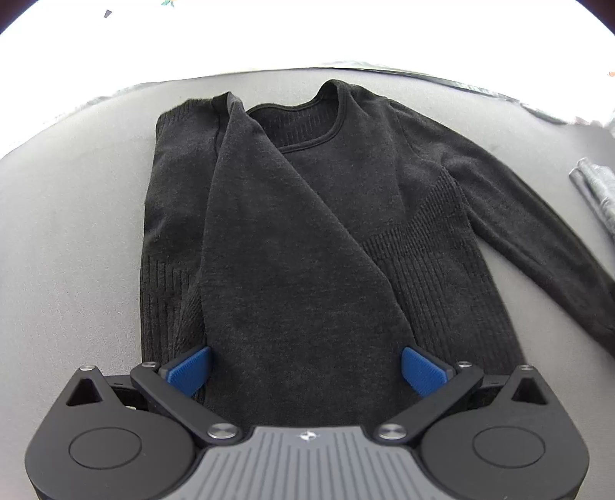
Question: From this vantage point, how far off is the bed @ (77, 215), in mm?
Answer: 207 mm.

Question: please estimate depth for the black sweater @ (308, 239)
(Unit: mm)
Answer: I'd estimate 169 mm.

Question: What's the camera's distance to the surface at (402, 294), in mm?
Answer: Estimated at 168 mm.

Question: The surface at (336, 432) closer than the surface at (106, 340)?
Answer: Yes

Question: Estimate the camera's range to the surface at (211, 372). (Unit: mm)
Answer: Its depth is about 131 mm.

